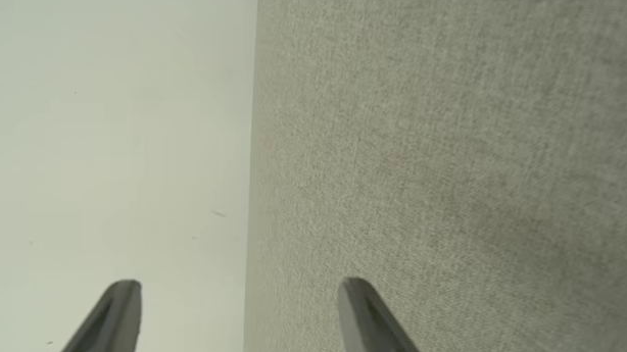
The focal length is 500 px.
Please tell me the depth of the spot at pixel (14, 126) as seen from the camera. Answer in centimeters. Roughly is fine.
53
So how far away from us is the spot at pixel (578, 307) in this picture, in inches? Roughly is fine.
4
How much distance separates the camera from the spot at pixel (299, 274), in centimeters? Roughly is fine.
27
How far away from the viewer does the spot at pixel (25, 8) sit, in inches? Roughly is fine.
19
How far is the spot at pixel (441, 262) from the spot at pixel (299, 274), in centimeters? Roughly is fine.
13
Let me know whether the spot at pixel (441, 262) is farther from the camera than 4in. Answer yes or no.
Yes
